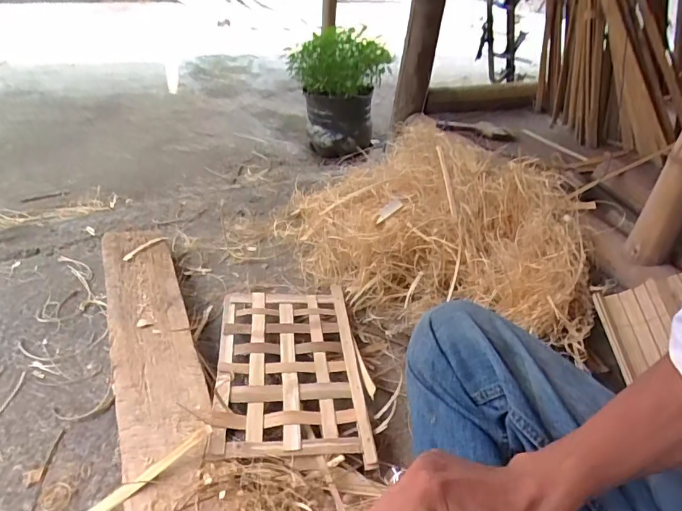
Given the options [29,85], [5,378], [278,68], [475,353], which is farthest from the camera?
[278,68]

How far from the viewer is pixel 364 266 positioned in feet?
3.09

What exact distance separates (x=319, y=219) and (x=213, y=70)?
161.1cm

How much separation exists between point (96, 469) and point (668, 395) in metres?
0.67

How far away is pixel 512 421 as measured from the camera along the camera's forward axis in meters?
0.43

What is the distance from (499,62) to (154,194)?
3.825 ft

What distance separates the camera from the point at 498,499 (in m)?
0.32

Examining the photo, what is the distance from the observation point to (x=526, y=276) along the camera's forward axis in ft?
2.62

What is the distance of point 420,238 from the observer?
0.89 meters

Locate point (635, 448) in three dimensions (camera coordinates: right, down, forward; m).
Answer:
(0.214, 0.140, 0.338)

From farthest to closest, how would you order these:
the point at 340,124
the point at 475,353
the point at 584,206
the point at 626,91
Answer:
the point at 340,124 > the point at 626,91 > the point at 584,206 > the point at 475,353

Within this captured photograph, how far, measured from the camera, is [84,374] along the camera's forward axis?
754 mm

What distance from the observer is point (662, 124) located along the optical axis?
3.974 feet

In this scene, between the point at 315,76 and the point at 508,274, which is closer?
the point at 508,274

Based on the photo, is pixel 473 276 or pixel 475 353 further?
pixel 473 276

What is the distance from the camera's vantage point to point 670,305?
2.235 ft

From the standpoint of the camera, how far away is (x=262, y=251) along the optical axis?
3.436ft

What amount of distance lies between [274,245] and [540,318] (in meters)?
0.57

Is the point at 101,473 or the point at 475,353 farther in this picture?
the point at 101,473

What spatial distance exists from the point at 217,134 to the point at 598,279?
1319 millimetres

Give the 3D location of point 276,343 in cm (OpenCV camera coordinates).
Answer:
(-11.0, 15.0, 79.5)

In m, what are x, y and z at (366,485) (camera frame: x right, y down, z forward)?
(0.033, 0.296, 0.600)

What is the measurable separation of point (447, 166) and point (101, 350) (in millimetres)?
787
